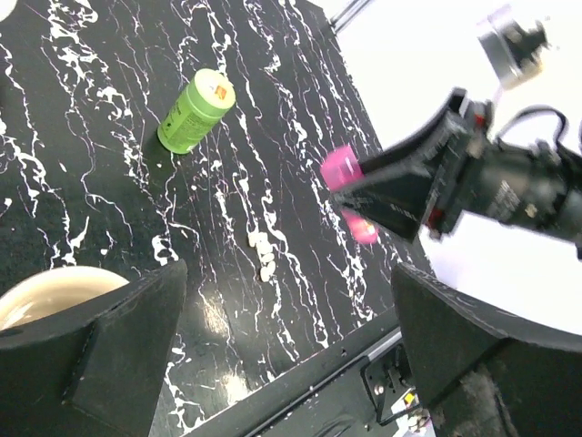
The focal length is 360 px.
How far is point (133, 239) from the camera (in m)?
0.377
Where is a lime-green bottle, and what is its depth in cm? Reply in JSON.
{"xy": [206, 99], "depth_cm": 37.1}
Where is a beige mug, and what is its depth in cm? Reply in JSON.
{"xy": [59, 289], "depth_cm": 20.9}
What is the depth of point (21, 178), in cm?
32.8
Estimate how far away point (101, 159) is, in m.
0.384
